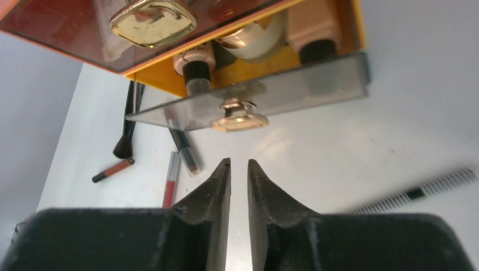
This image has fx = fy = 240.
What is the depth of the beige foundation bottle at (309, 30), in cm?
14.5
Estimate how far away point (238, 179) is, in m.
0.290
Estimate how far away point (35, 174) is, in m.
0.581
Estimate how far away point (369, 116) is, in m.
0.226
